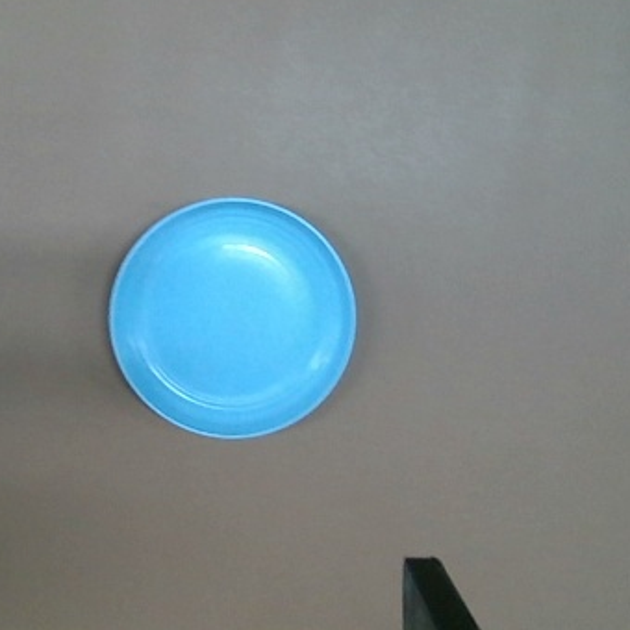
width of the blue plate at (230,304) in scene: 19.8 centimetres.
